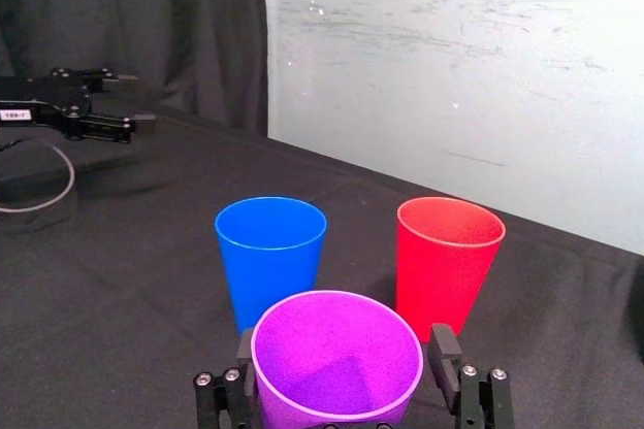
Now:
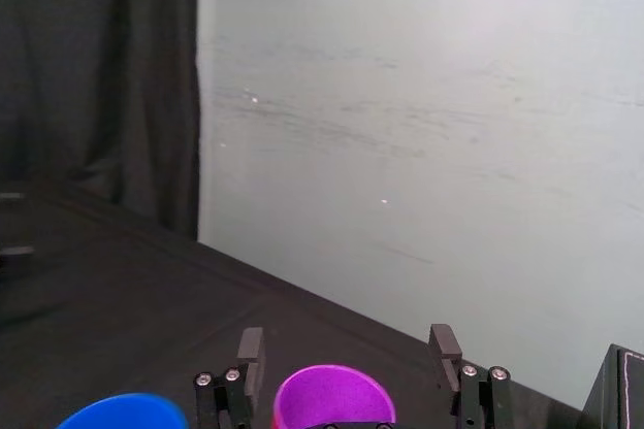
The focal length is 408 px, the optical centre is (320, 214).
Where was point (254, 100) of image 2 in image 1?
[320, 12]
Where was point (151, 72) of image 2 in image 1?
out of view
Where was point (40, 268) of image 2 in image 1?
[146, 157]
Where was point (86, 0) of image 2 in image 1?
out of view
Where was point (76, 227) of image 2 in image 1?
[168, 130]
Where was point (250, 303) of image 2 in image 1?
[335, 183]
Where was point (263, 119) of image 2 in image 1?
[330, 31]
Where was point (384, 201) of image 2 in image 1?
[456, 105]
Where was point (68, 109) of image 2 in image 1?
[147, 29]
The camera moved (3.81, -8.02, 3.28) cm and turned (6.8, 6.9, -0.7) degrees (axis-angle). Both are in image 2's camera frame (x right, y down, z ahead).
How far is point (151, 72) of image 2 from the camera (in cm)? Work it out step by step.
Match in image 1: out of view, so can't triangulate
Estimated depth ~ 82.5 cm
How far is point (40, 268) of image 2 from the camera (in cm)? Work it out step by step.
Match in image 1: (146, 157)
Lens distortion: small
With the camera's turn undone = (146, 157) rotated by (-6.8, -6.9, 0.7) degrees = (87, 201)
Shift in y = 201 - 268 = -67 px
Pixels from centre = 201 - 214 = -13 px
Depth = (focal length * move down - pixels from centre * move ahead) / shift = (408 * (-8.02) - (-13) * 3.28) / (-67) = (-3272.16 - (-42.64)) / (-67) = -3229.52 / (-67) = 48.2 cm
